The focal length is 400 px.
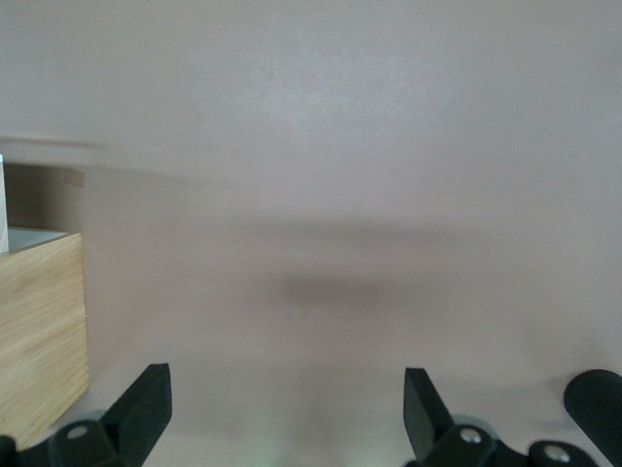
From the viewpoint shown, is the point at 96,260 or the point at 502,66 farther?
the point at 96,260

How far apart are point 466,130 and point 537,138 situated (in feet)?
0.310

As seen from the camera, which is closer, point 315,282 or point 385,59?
point 385,59

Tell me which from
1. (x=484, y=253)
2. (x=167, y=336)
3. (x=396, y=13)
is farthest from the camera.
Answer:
(x=167, y=336)

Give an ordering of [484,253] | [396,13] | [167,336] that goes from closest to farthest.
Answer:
[396,13], [484,253], [167,336]

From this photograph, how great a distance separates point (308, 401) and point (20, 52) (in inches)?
25.43

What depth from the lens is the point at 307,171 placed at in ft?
1.793

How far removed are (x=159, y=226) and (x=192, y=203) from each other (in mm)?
62

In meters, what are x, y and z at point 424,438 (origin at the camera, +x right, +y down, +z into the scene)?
(0.035, 0.064, 0.122)

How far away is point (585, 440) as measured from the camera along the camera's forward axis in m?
0.608

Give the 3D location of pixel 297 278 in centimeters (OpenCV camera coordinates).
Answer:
(-1.9, 6.5, 58.1)

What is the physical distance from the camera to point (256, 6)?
50.6cm

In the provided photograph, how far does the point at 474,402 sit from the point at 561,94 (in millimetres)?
458

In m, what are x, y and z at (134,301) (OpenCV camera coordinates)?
(-0.268, 0.103, 0.605)

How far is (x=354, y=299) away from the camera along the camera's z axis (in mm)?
582

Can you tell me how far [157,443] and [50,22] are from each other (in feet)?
2.125

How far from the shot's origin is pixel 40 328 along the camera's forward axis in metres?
0.515

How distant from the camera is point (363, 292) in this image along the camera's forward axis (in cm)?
57.9

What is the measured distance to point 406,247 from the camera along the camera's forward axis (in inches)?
22.08

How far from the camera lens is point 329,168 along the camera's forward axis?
544mm

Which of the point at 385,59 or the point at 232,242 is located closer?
the point at 385,59

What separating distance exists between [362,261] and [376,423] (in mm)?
265

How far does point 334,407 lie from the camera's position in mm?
622
